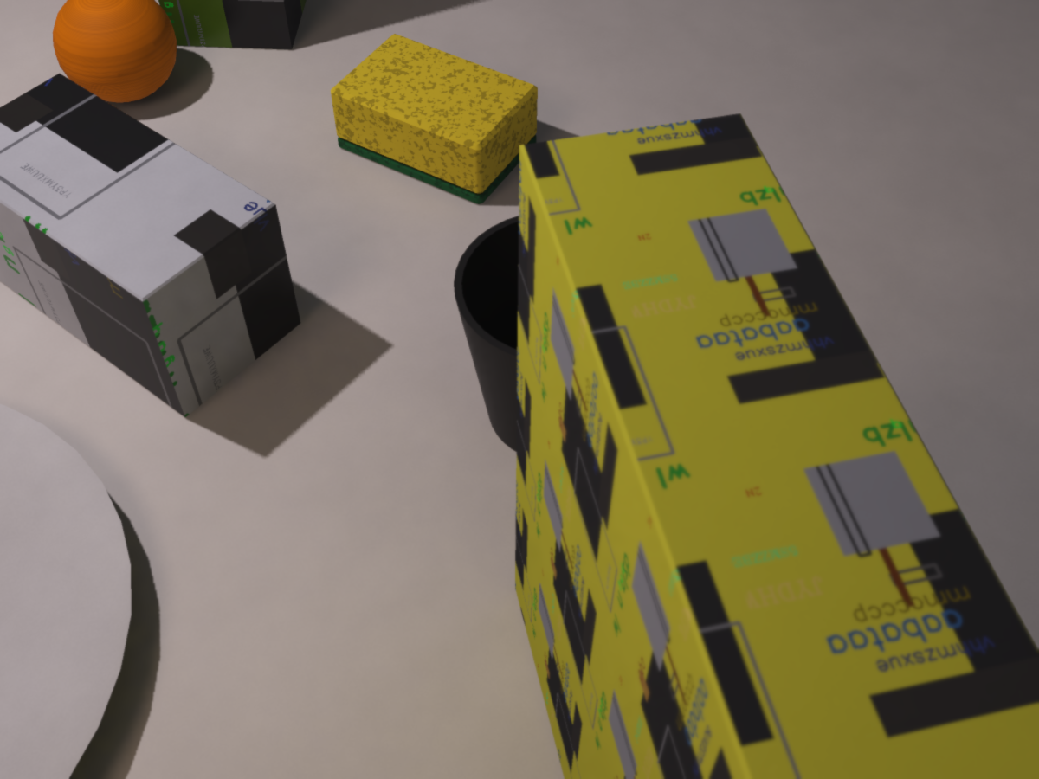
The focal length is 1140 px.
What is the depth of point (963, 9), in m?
0.68
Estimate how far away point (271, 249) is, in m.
0.48
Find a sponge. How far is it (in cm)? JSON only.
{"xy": [435, 117], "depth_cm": 55.5}
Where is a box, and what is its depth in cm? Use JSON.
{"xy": [138, 244], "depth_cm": 44.7}
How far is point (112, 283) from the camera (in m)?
0.44
